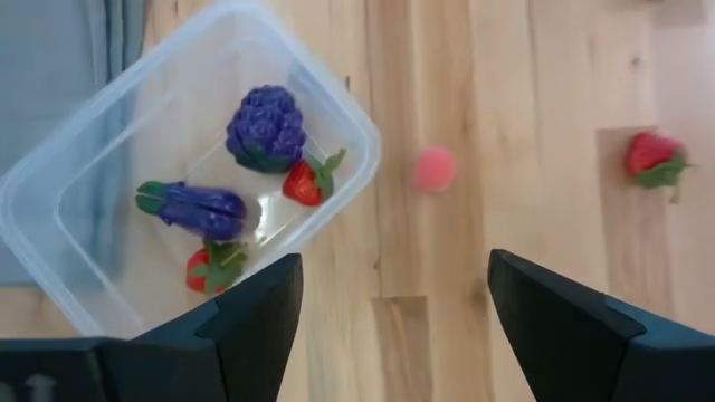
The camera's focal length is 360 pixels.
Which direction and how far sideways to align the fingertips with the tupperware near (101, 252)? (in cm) 18.6cm left, approximately.
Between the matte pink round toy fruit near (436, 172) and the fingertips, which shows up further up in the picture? The matte pink round toy fruit near (436, 172) is further up in the picture.
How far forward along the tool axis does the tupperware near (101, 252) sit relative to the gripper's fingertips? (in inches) It's 4.7in.
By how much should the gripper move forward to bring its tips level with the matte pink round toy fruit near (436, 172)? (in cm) That'd be 14.0cm.
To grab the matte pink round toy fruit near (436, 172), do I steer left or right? Right, I think.
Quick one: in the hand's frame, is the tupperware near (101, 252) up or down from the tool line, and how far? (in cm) It's 5.8cm down.
